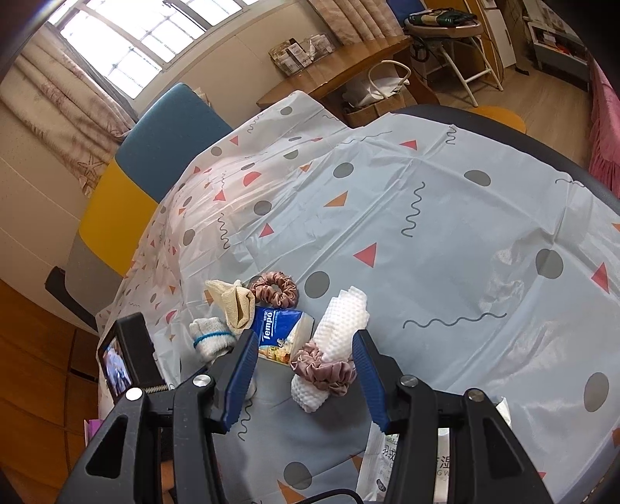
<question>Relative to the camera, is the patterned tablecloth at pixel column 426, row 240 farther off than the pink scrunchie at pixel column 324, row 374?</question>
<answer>yes</answer>
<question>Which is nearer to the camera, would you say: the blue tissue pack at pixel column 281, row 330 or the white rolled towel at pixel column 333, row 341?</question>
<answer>white rolled towel</answer>
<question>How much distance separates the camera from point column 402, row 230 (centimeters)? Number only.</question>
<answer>22.3</answer>
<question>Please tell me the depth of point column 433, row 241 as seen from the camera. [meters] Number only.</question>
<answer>0.198</answer>
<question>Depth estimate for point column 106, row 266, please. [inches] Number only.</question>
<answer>30.3</answer>
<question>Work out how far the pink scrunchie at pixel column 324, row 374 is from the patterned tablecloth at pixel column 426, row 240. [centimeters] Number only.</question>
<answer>15.1</answer>
